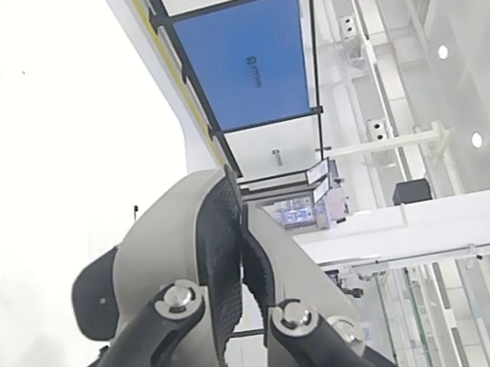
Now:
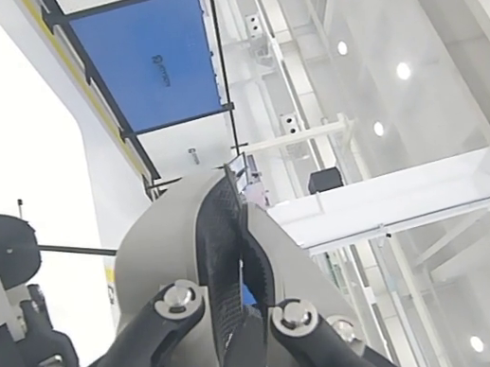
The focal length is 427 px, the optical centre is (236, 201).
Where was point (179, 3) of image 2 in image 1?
[278, 5]
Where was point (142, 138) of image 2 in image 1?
[229, 137]
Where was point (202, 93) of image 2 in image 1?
[292, 95]
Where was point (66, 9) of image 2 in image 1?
[171, 11]
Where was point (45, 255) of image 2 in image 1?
hidden
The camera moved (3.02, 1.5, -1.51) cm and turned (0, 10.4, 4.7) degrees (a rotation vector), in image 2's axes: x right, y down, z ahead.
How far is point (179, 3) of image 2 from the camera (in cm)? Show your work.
In image 1: (278, 5)
Lens distortion: small
With the camera's turn undone = (278, 5) rotated by (0, -10.4, -4.7) degrees = (184, 5)
Parallax in x = 184 − 179 = 5 px, too small to triangulate
Depth by eye ≈ 244.9 cm
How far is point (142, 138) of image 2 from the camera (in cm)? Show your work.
In image 1: (229, 137)
Lens distortion: small
With the camera's turn undone = (229, 137) rotated by (0, -10.4, -4.7) degrees = (145, 140)
Parallax in x = 145 − 142 = 3 px, too small to triangulate
Depth by eye ≈ 335.4 cm
